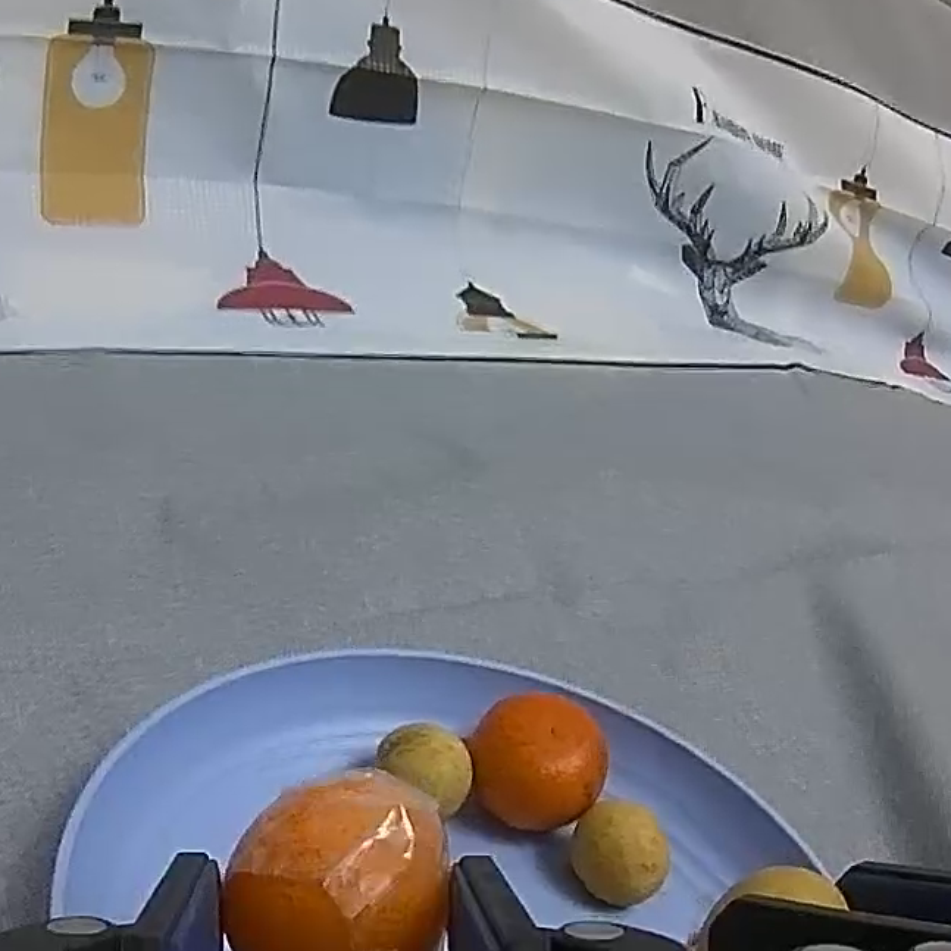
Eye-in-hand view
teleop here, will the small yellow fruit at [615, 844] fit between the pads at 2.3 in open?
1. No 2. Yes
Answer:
2.
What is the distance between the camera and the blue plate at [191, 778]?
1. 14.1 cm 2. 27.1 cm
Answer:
2.
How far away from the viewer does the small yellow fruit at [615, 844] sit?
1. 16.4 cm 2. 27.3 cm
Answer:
2.
